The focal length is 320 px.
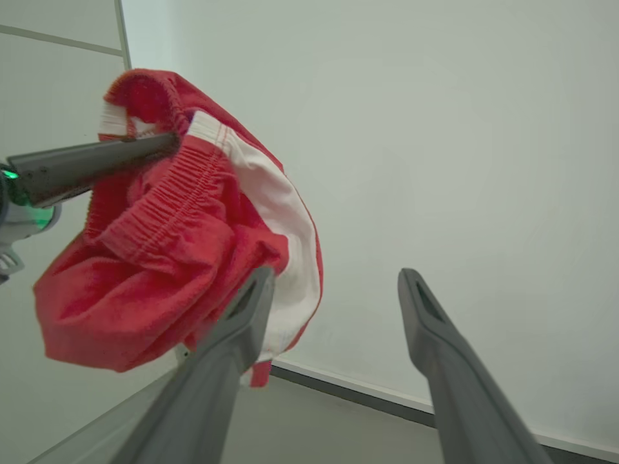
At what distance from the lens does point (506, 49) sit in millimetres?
480

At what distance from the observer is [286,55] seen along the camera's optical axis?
69.1cm

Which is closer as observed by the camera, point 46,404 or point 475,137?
point 475,137

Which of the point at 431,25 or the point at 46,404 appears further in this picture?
the point at 46,404

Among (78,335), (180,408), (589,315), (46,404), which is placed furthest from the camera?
(46,404)

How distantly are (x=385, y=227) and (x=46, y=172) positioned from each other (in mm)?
568

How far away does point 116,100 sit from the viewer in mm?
208

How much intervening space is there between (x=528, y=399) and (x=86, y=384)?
962mm

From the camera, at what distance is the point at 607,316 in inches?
18.61

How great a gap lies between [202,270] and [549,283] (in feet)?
1.97

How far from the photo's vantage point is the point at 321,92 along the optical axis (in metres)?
0.67

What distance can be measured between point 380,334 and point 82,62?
850 mm

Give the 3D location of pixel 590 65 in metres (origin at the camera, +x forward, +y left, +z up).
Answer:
(0.426, -0.407, 0.244)

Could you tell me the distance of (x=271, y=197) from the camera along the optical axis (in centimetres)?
17.9

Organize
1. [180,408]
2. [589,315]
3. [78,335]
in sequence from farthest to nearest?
[589,315] > [78,335] > [180,408]

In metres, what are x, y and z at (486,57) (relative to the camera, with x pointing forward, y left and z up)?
(0.498, -0.283, 0.281)

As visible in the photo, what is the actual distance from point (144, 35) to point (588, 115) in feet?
3.03

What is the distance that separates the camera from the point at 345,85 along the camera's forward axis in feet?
2.09

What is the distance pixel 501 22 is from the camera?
1.561 feet

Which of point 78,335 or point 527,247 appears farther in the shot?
point 527,247

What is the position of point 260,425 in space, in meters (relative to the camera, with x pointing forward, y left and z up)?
(0.783, 0.129, -0.493)

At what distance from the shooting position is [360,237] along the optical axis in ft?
2.29

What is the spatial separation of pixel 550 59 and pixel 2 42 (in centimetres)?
88.1
